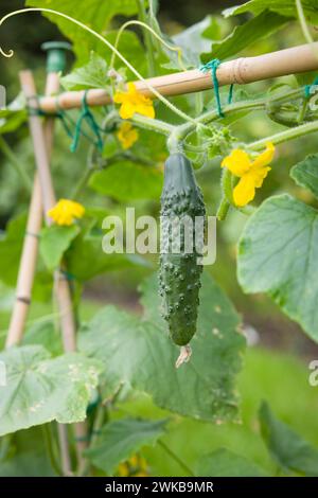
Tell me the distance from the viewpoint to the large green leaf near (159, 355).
About 819 mm.

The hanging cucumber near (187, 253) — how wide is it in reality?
About 26 mm.

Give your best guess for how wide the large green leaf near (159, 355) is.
About 129 mm.

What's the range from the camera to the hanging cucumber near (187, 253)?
About 648 mm.

